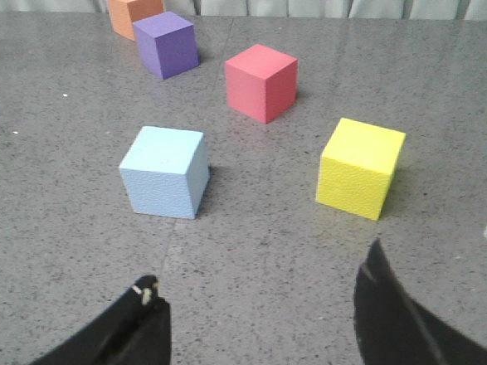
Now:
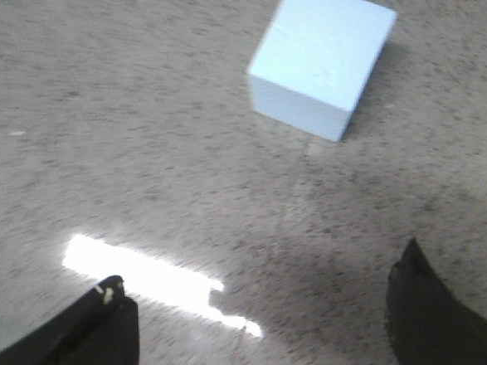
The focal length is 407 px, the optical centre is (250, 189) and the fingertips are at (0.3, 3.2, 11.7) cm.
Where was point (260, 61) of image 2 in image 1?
[126, 161]
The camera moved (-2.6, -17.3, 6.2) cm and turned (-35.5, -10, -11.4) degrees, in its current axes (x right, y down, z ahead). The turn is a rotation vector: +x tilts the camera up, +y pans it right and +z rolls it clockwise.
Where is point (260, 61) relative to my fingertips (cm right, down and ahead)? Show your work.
Match in image 1: (126, 161)
Lens distortion: small
Corrected for the turn = (126, 161) rotated by (35.5, 10, 11.4) degrees = (217, -163)
Parallax in y = -163 - 61 = -224 px
Pixels from centre = -163 - 189 = -352 px
Depth = (focal length × move down - pixels from centre × move ahead) / parallax = (407 × (-17.3) - (-352) × 6.2) / (-224) = (-7041.1 - (-2182.4)) / (-224) = -4858.7 / (-224) = 21.7 cm
Right of the camera = (x - centre x) × depth / focal length = (260 - 250) × 21.7 / 407 = 0.5 cm
Down from the camera = (y - centre y) × depth / focal length = (61 - 189) × 21.7 / 407 = -6.8 cm
From the fingertips = (right, down, depth) - fingertips = (0.5, -6.8, 21.7) - (0.3, 3.2, 11.7) = (0.2, -10.0, 10.0) cm
Between the fingers? no
